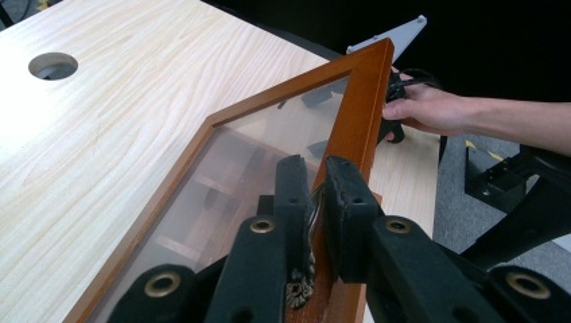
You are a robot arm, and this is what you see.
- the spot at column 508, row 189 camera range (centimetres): 144.7
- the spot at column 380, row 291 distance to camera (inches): 2.9
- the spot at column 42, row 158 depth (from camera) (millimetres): 295
